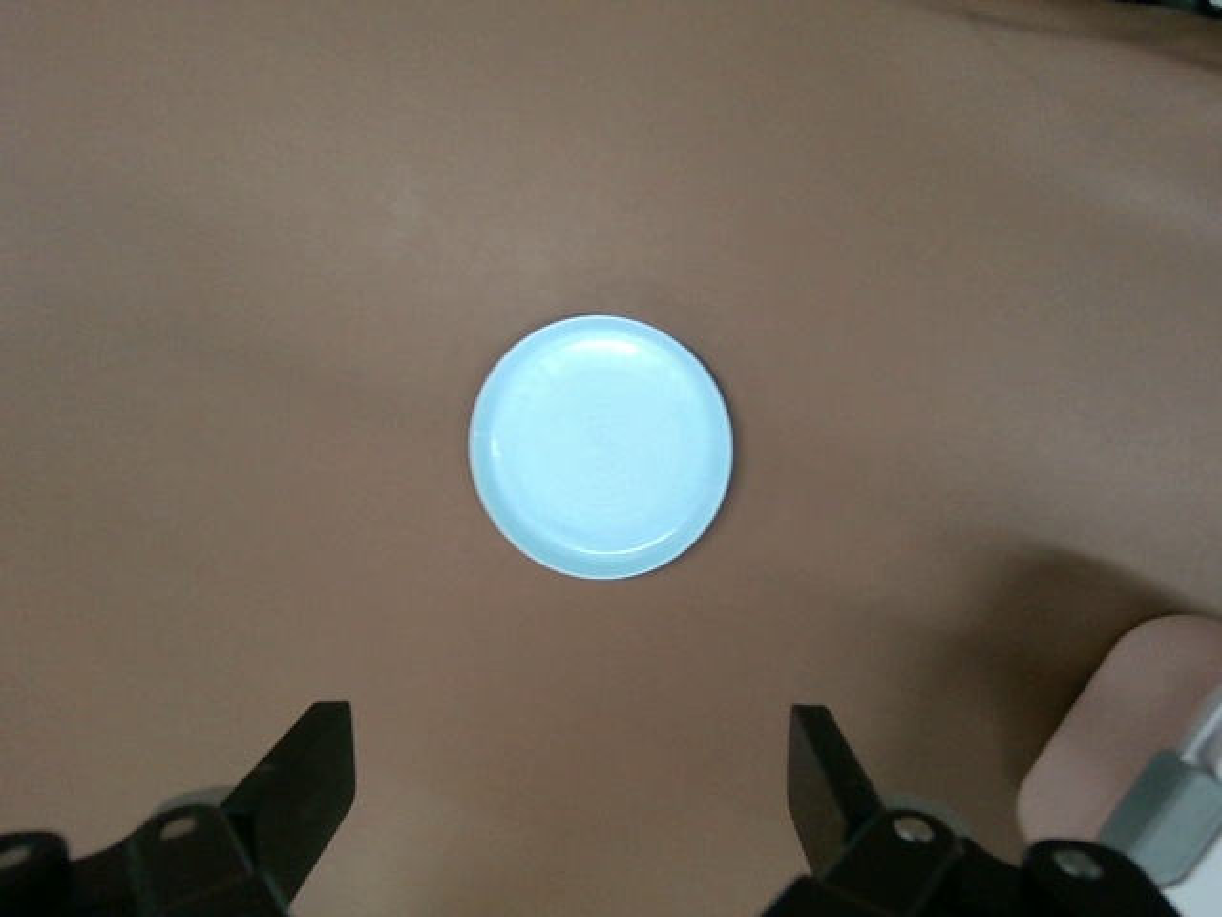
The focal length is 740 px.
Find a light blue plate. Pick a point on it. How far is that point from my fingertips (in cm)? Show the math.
Where the fingertips would meet: at (570, 746), depth ≈ 16.4 cm
Light blue plate: at (600, 421), depth ≈ 52.7 cm
Forward = object depth − fingertip depth = 52.7 − 16.4 = 36.3 cm
Right of the fingertips ≈ -0.2 cm
Down from the fingertips ≈ -9.5 cm
Straight-line distance = √(forward² + right² + down²) = √(36.3² + (-0.2)² + (-9.5)²) = 37.5 cm
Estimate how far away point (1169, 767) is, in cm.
35.9
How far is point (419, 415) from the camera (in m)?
0.554
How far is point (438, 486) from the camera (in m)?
0.560
